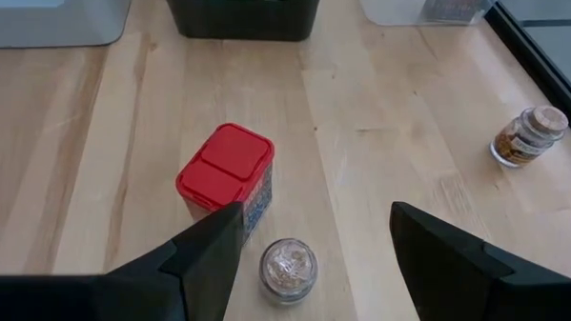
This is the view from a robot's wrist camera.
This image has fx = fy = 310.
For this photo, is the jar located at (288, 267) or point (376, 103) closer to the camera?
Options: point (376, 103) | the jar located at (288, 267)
the jar located at (288, 267)
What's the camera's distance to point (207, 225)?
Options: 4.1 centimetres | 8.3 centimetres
8.3 centimetres
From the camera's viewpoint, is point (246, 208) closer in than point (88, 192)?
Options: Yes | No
Yes
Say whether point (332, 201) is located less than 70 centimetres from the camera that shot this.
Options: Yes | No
Yes
